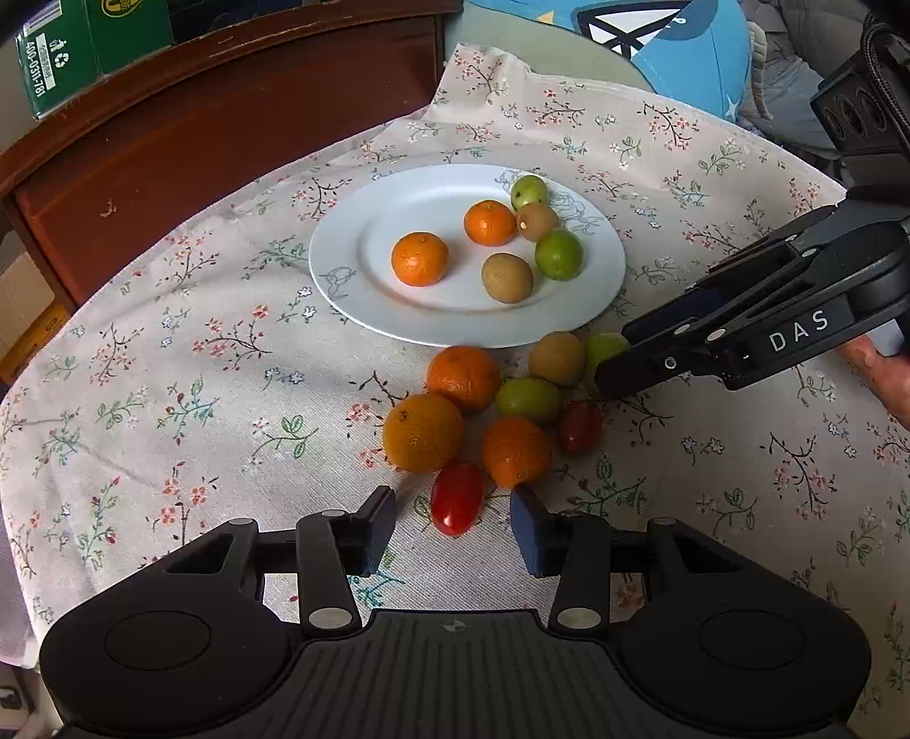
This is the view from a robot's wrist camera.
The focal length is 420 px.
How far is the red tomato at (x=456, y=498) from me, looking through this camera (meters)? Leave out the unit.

0.157

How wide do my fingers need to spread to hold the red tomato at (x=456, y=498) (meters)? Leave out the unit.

0.020

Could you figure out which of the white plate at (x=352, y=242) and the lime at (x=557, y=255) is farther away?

white plate

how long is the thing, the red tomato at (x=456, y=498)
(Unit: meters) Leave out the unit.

0.030

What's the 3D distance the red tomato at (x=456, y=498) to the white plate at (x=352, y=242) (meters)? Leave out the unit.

0.187

